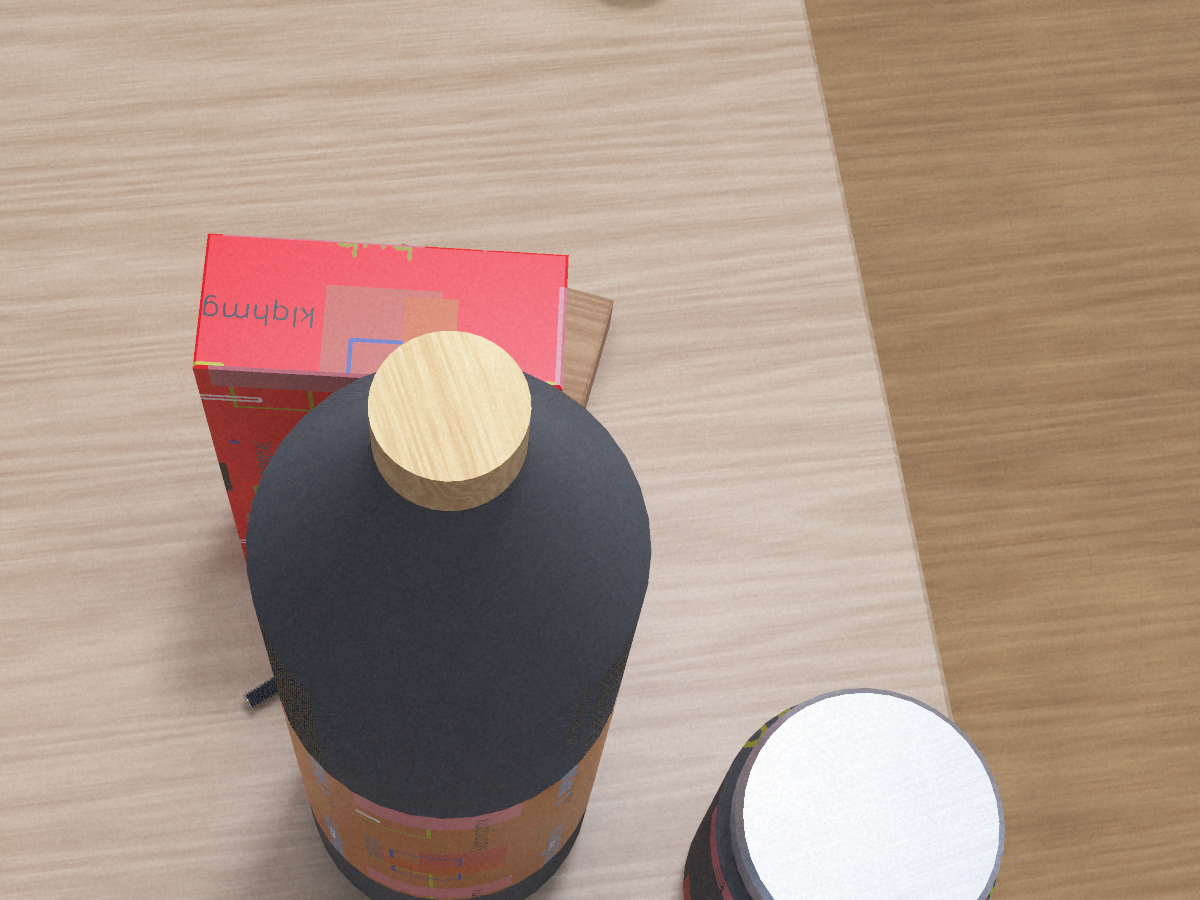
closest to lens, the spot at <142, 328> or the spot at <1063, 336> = the spot at <142, 328>
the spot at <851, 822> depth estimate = 574 mm
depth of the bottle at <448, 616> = 432 mm
